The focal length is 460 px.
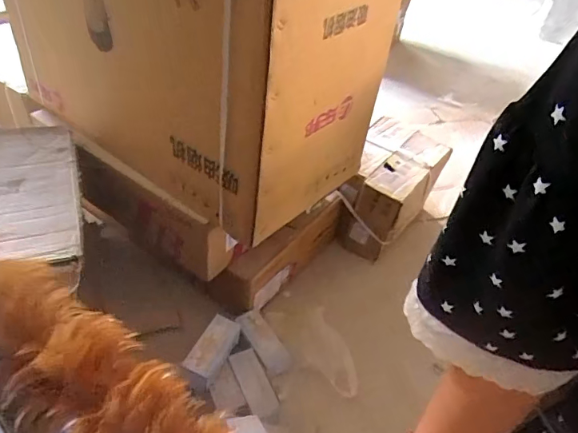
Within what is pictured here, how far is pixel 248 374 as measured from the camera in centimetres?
121.3

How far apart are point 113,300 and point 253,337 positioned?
64.4 centimetres

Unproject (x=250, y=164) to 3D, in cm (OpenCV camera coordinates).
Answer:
(-8.1, -10.8, 96.5)

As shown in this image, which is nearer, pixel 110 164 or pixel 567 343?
pixel 567 343

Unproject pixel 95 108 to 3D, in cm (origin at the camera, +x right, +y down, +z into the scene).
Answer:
(-55.9, -31.3, 129.5)

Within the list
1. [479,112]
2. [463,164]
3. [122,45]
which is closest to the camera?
[122,45]

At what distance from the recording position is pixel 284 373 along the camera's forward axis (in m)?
1.260

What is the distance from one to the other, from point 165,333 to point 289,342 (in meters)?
0.373

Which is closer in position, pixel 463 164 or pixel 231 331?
pixel 231 331

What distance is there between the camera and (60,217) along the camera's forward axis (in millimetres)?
1031

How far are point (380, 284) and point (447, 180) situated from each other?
0.518 meters

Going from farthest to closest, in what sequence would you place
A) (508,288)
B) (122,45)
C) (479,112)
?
(479,112), (122,45), (508,288)

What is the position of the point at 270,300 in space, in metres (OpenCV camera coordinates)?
(-0.059, 0.266, 1.456)

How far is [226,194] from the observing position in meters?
0.995

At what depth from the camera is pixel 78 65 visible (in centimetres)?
113.6

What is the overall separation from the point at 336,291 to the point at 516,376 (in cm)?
114.5

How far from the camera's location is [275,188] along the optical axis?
3.327 ft

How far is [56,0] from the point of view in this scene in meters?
0.959

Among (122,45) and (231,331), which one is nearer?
(122,45)

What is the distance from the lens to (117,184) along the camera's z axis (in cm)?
124.7

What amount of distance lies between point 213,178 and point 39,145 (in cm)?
49.6

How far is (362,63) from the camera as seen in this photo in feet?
3.286

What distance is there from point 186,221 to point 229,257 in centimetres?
22.3
